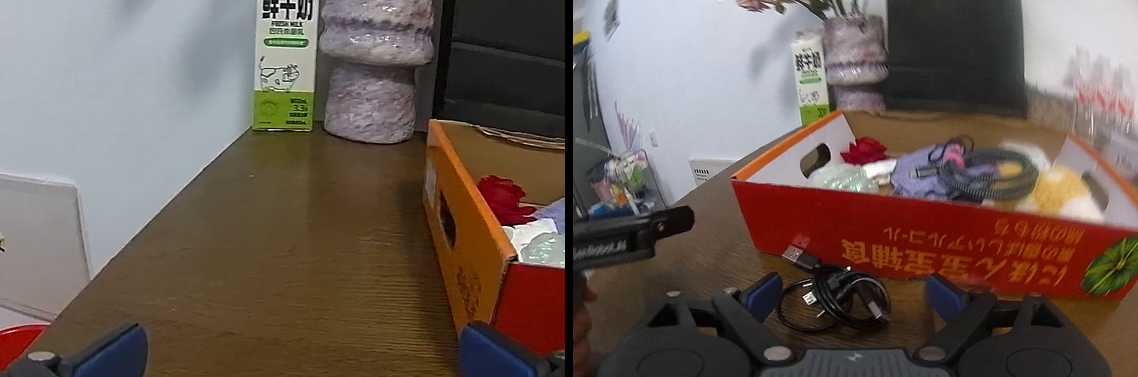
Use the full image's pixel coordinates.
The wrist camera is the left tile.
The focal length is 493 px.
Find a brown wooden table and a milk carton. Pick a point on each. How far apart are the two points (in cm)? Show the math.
Brown wooden table: at (282, 238), depth ~ 33.8 cm
Milk carton: at (286, 34), depth ~ 54.3 cm
Gap in the image plane ~ 21.9 cm
Depth gap = 54.3 - 33.8 = 20.5 cm
Straight-line distance = sqrt(gap in the image plane**2 + depth gap**2) = sqrt(21.9**2 + 20.5**2) = 30.0 cm
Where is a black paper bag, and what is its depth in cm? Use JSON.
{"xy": [555, 21], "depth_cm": 46.6}
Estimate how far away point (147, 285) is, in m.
0.275
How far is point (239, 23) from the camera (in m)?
0.645
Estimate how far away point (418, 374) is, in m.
0.218
